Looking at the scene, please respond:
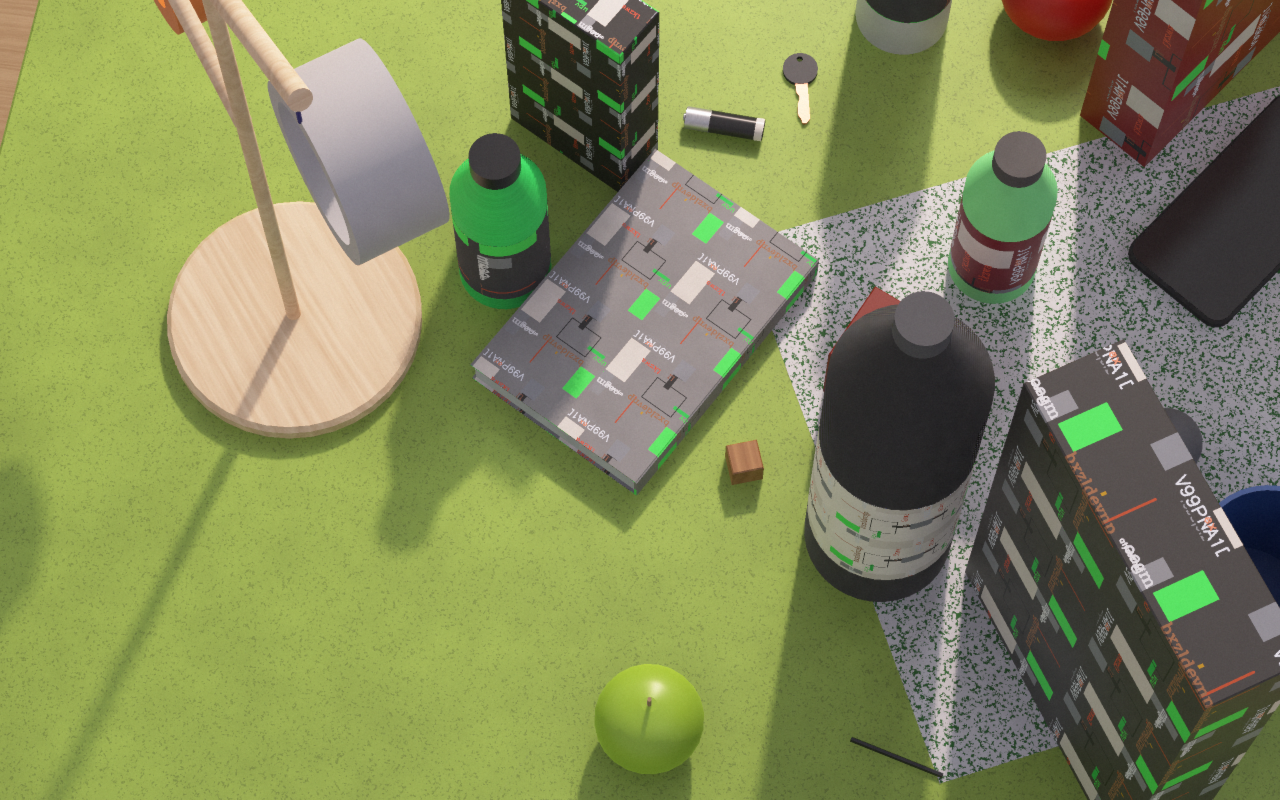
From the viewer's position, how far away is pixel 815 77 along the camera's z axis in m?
1.87

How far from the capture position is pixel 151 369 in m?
1.79

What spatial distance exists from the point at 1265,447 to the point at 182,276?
66.8 centimetres

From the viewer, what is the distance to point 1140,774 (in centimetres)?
156.5

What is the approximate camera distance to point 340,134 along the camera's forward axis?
1366mm

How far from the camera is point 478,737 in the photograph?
5.592 ft

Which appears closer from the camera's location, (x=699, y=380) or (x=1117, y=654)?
(x=1117, y=654)

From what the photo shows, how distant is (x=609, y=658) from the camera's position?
1.72 meters

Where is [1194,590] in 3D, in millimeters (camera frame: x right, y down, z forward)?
(271, 93, 1434)

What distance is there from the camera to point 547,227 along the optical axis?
1757 millimetres

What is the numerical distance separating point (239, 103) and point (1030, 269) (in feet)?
1.69

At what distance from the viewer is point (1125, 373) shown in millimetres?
1479

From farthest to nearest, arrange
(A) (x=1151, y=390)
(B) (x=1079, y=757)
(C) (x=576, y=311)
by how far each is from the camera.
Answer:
1. (C) (x=576, y=311)
2. (B) (x=1079, y=757)
3. (A) (x=1151, y=390)

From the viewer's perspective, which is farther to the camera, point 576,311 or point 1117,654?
point 576,311

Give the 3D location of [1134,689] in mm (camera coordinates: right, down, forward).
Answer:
(255, 149, 1512)

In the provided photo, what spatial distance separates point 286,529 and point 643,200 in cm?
29.9

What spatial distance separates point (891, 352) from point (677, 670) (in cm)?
31.4
